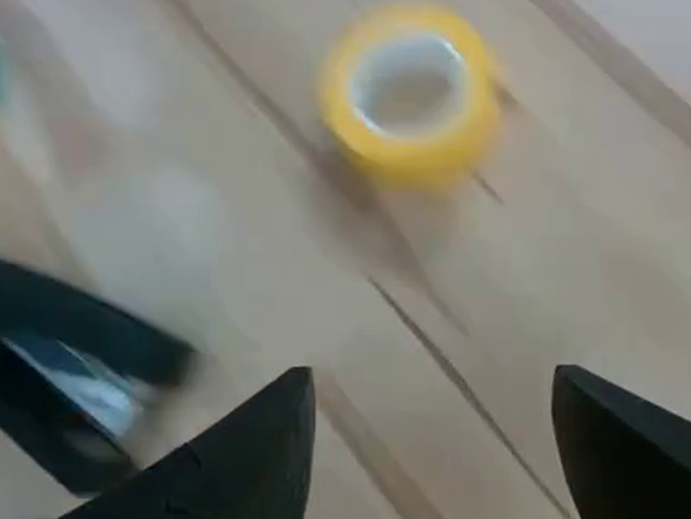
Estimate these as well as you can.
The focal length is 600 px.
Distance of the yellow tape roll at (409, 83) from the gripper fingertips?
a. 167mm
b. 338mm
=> a.
